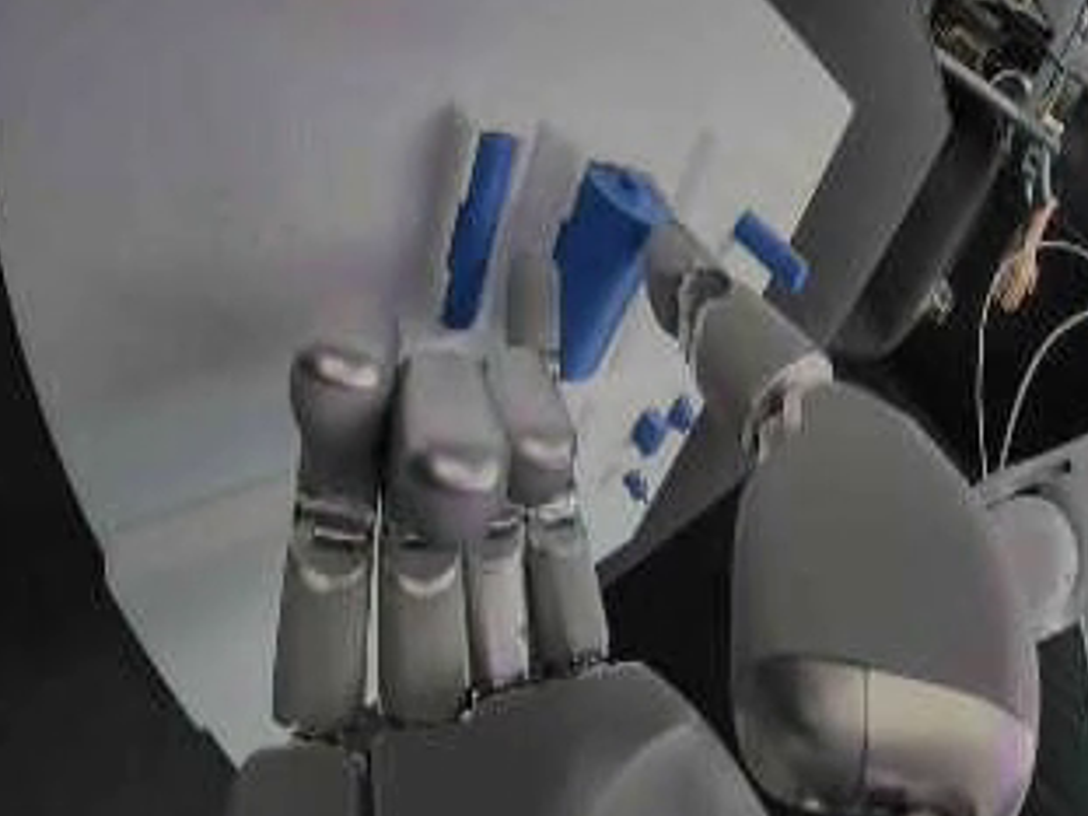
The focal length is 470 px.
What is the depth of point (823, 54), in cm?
21.5
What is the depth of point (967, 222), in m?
1.01
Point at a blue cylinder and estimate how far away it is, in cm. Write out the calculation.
Position in the image: (603, 243)
Edges: (553, 252), (633, 288)
Apparent span = √((633 - 553)² + (288 - 252)²) = 88 px
Real span ≈ 2.7 cm
Distance from the camera = focal length × real span / apparent span = 470 × 2.7 / 88 = 14.4 cm
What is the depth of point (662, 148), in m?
0.17
